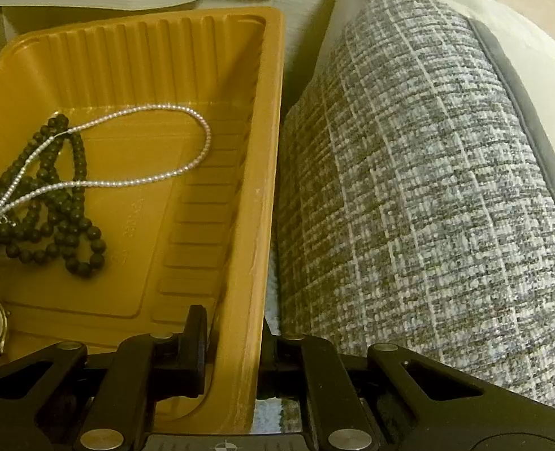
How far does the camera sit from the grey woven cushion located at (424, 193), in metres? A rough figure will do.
0.18 m

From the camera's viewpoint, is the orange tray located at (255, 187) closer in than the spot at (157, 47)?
Yes

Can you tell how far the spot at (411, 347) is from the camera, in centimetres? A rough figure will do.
17 cm

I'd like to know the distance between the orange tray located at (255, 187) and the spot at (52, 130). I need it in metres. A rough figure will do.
0.21 m

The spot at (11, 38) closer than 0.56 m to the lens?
Yes

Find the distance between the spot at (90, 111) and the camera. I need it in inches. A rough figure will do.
12 in

